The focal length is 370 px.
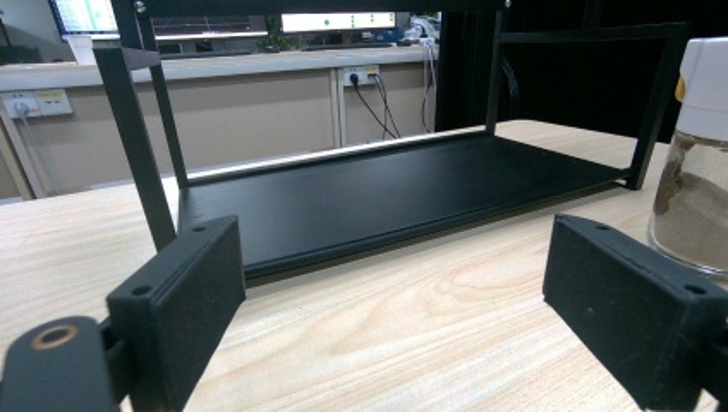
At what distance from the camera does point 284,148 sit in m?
1.50

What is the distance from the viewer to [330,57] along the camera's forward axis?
55.80 inches

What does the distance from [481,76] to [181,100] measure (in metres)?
1.06

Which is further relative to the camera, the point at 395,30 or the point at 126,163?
the point at 395,30

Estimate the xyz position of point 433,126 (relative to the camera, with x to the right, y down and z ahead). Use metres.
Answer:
(0.330, -0.385, 1.768)

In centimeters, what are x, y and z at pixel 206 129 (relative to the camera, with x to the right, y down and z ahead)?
(-57.0, -28.3, 135.3)

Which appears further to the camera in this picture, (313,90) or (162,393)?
(313,90)

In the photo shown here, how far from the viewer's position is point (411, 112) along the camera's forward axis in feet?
5.55

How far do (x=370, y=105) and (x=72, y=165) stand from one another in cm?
109.3

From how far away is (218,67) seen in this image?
1.27 metres

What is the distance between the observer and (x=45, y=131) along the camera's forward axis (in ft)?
3.79

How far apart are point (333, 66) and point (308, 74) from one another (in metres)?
0.10

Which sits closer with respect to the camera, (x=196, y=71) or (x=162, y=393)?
(x=162, y=393)

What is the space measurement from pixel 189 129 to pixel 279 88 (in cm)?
35.5

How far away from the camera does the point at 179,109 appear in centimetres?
129.0

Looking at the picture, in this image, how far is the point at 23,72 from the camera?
1.08 m

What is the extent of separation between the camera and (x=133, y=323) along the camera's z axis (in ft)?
0.20
